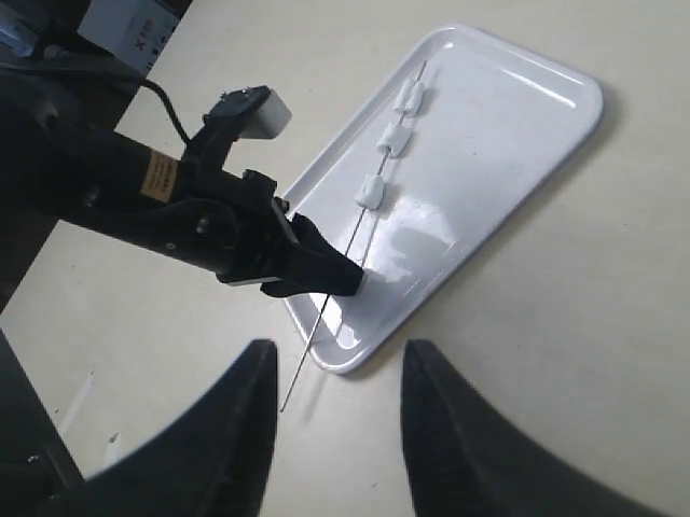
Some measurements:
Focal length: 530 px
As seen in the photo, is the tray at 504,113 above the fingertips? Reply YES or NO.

YES.

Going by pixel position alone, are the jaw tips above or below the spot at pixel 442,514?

Above.

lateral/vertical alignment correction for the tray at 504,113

11.6cm right, 2.1cm up.

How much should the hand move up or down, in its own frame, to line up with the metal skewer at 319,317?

12.4cm down.

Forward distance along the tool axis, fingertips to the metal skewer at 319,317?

25.0cm.

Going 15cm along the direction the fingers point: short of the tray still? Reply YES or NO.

YES.

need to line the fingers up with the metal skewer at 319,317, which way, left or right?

Left.

